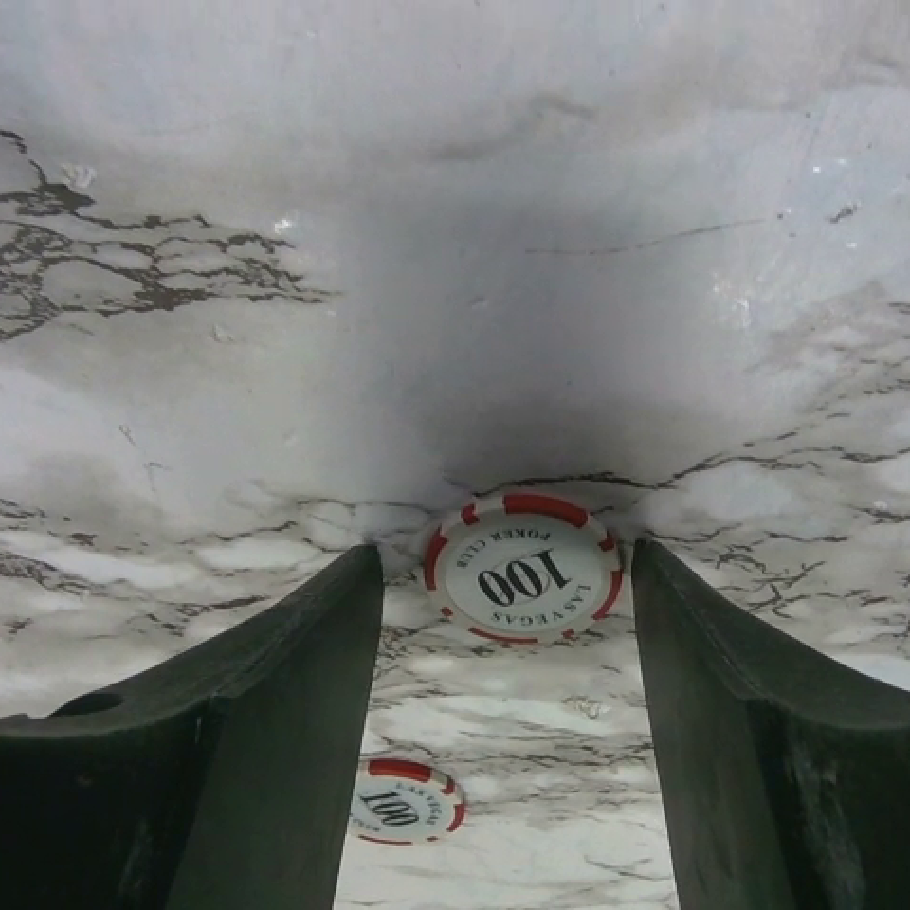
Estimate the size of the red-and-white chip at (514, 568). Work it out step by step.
Real span ≈ 4.0 cm
Opposite edges: (425, 568), (620, 568)
Span in pixels = 620 − 425 = 195 px
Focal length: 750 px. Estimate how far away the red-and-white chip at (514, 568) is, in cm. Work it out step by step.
Depth = focal length × real span / span in pixels = 750 × 4.0 / 195 = 15.4 cm
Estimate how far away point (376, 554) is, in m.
0.146
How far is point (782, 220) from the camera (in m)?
0.110
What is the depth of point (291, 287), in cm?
11.7
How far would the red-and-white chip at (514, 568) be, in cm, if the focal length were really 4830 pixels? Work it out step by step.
Depth = focal length × real span / span in pixels = 4830 × 4.0 / 195 = 99.1 cm
